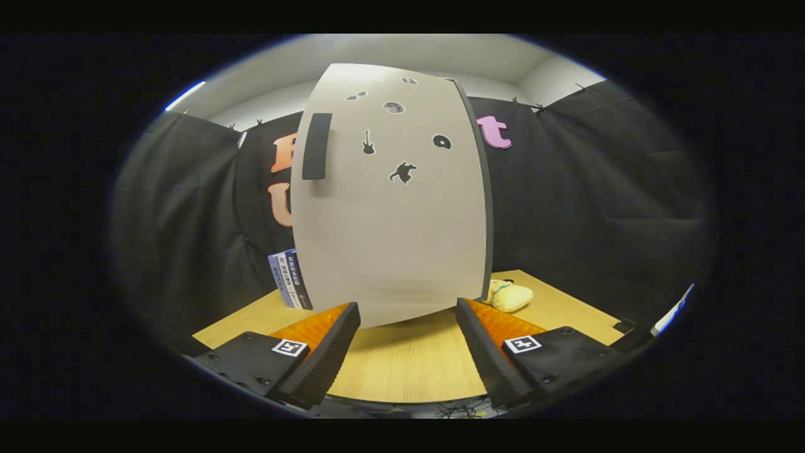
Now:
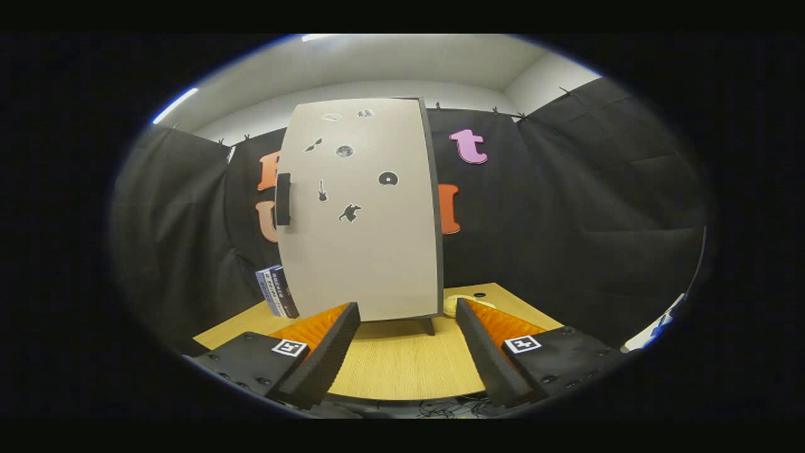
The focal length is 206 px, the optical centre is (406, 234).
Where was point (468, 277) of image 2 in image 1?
[497, 262]
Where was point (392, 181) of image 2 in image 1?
[446, 145]
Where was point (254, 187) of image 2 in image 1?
[267, 170]
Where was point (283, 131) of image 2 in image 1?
[299, 113]
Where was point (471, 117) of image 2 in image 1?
[492, 105]
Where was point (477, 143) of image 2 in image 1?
[500, 129]
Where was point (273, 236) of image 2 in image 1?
[286, 220]
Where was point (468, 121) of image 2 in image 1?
[489, 108]
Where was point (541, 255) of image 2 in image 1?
[563, 243]
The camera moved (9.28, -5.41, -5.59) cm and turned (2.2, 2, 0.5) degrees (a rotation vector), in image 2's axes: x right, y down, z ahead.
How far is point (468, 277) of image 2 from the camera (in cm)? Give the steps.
In image 1: (497, 262)
Lens distortion: too large to triangulate
Depth ≈ 115.0 cm
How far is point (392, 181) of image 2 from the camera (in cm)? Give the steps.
In image 1: (446, 145)
Lens distortion: too large to triangulate
Depth ≈ 46.4 cm
